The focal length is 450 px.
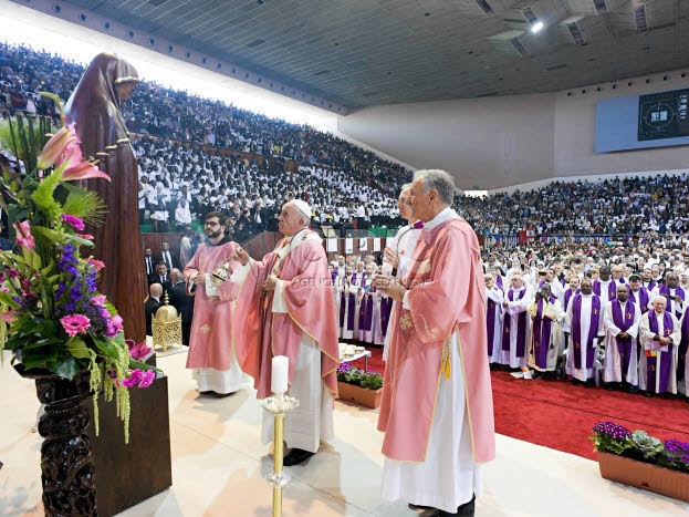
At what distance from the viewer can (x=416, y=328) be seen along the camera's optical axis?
2.72 metres

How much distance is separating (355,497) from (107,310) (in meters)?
2.30

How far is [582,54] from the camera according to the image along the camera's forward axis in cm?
1996

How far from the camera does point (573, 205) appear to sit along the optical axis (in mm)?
24286

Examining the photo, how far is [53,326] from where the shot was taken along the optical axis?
172cm

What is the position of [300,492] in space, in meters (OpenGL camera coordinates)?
(-0.32, -1.71, -3.29)

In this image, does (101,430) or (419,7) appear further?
(419,7)

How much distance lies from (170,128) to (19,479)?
16.0 meters

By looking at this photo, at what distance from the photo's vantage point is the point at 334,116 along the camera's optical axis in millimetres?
31389

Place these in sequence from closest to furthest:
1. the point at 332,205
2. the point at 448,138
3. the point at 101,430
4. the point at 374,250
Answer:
the point at 101,430 → the point at 374,250 → the point at 332,205 → the point at 448,138

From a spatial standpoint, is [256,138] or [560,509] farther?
[256,138]

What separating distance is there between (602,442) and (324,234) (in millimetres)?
10217

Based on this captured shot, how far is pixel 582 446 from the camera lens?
14.9ft

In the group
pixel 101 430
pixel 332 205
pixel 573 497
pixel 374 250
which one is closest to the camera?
pixel 101 430

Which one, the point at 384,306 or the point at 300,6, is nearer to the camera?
the point at 384,306

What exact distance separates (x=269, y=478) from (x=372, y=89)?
87.5 ft

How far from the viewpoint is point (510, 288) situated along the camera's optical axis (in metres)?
7.90

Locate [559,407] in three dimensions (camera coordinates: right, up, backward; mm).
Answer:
(2769, -1925, -5668)

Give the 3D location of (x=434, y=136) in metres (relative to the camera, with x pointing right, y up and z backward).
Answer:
(5.87, 7.94, -28.99)

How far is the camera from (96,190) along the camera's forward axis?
2.75m

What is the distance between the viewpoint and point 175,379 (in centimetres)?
591

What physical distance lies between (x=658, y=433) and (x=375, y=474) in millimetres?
3598

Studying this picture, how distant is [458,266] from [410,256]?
1.52ft
